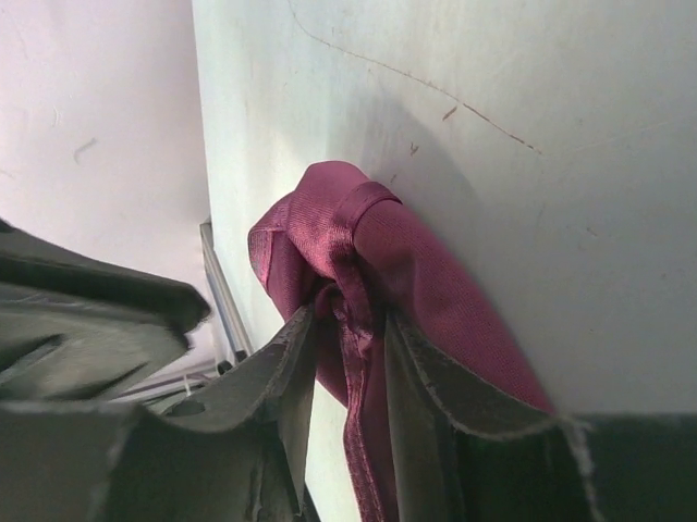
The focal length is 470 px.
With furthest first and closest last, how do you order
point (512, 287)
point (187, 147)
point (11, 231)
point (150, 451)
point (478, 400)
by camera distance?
point (187, 147)
point (11, 231)
point (512, 287)
point (478, 400)
point (150, 451)

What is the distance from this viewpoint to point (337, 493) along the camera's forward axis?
0.893ft

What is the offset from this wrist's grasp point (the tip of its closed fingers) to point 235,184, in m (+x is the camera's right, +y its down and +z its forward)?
(-0.089, -0.077, 0.219)

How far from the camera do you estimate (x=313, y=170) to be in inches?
5.73

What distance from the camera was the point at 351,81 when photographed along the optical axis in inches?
6.18

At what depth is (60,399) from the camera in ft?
0.493

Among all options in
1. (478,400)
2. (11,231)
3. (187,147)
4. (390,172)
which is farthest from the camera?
(187,147)

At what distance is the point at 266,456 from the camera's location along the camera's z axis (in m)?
0.062

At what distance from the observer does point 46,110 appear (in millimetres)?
467

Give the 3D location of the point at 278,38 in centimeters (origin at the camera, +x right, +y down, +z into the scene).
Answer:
(-3.2, -10.3, 21.6)

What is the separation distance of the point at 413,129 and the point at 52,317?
11.5 cm

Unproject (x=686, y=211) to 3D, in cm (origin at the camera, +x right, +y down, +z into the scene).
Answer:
(5.0, -0.7, 6.7)

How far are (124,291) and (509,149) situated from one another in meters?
0.123

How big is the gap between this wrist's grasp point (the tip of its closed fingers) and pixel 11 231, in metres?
0.124

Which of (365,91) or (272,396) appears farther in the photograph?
(365,91)

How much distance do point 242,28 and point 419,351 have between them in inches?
9.41

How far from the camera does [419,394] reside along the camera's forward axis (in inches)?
3.18

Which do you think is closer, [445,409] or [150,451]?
[150,451]

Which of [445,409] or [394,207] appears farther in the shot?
[394,207]

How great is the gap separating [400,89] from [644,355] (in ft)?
0.297

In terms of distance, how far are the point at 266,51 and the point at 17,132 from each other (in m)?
0.373

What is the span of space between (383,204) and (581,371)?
0.061 m

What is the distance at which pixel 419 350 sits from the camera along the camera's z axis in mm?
105

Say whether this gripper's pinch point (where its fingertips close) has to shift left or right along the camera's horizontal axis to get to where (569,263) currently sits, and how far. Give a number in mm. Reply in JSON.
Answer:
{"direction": "right", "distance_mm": 41}

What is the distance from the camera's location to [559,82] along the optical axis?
0.083 metres

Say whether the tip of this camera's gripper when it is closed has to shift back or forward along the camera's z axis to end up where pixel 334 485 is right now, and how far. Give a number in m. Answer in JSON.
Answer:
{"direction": "forward", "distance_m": 0.123}

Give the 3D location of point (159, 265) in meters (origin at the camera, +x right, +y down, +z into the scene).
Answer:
(-0.255, 0.007, 0.636)
